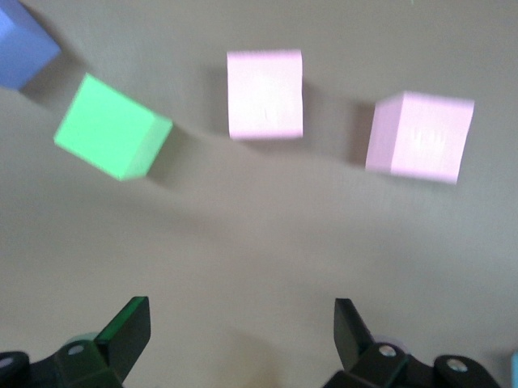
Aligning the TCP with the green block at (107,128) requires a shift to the left.
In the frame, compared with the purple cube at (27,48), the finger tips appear lower.
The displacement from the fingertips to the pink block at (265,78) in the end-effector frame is 0.013 m right, 0.148 m up and 0.095 m forward.
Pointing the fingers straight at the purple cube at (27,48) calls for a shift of 0.191 m left and 0.181 m up.
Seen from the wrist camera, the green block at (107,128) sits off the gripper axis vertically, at 0.109 m up.
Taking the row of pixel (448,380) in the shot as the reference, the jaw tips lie above it.
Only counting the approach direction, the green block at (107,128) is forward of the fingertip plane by 0.093 m.
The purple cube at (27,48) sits 0.268 m from the camera.
